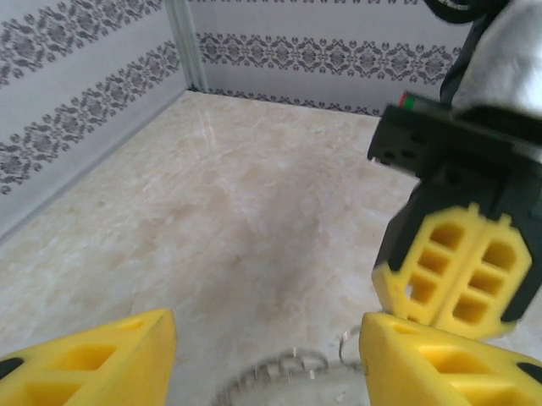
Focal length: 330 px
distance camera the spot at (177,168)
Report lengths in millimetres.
It's roughly 575 mm from the lens.
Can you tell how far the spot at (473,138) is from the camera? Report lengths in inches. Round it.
Approximately 5 in.
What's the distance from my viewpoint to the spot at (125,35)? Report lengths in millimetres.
The camera is 642 mm from the spot at (125,35).
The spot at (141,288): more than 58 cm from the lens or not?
no
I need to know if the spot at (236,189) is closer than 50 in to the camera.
yes
